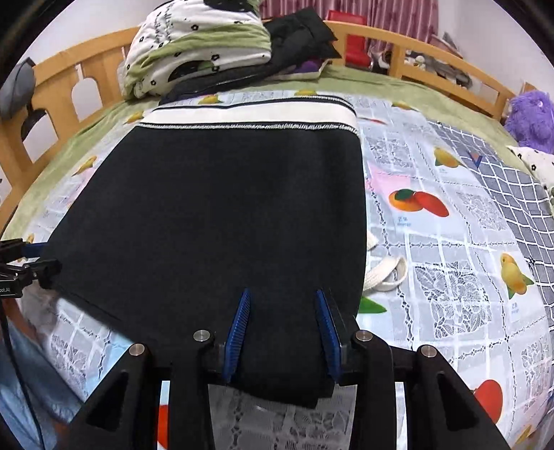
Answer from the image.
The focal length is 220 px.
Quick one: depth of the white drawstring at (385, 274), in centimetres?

about 15.6 centimetres

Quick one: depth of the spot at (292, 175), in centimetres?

about 16.9 centimetres

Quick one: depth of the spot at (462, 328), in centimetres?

about 12.2 centimetres

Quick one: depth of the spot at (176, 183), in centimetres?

about 18.9 centimetres

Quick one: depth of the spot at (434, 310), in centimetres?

about 13.9 centimetres

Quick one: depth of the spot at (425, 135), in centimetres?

about 35.4 centimetres

